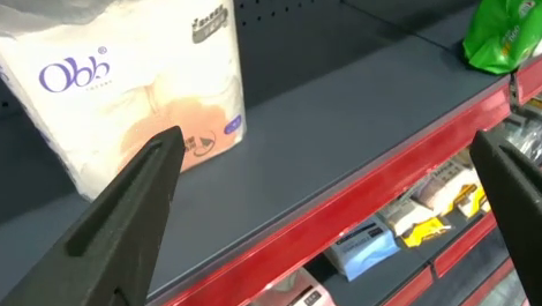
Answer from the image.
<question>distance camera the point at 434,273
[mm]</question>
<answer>711 millimeters.</answer>
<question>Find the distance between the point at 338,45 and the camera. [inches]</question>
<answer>20.2 inches.</answer>
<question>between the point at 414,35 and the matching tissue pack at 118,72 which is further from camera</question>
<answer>The point at 414,35.</answer>
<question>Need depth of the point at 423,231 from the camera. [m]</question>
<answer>0.743 meters.</answer>
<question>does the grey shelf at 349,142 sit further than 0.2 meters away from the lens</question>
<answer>Yep.</answer>
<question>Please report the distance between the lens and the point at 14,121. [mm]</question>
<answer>440 millimeters.</answer>
